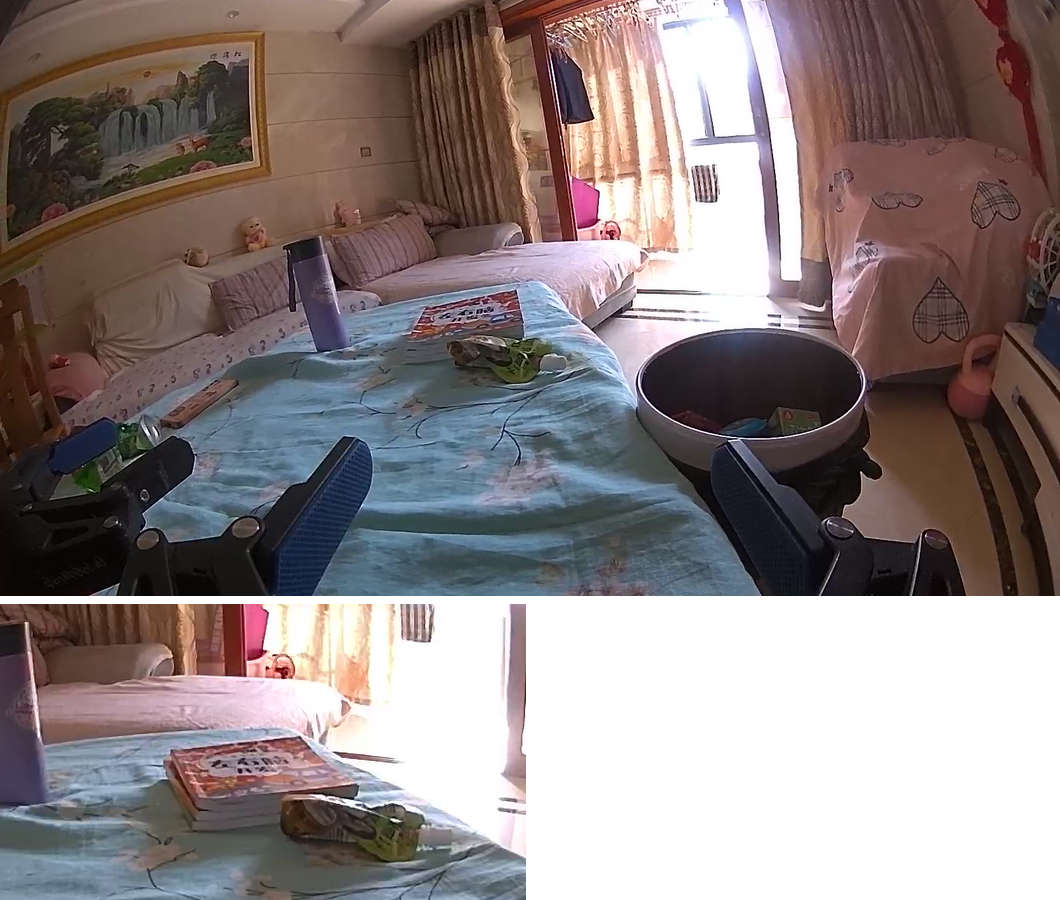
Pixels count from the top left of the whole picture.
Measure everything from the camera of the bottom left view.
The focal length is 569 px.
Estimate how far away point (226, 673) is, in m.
2.689
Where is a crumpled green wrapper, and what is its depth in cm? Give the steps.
Location: (352, 827)
Edge pixels: (280, 807), (421, 841)
Apparent size = sqrt((421 - 280)^2 + (841 - 807)^2) = 145 px
True size: about 11.8 cm
Distance = focal length * true size / apparent size = 569 * 11.8 / 145 = 46.3 cm
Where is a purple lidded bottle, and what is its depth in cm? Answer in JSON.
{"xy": [10, 722], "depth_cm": 52.8}
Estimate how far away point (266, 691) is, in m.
1.891
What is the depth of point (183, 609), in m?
2.537
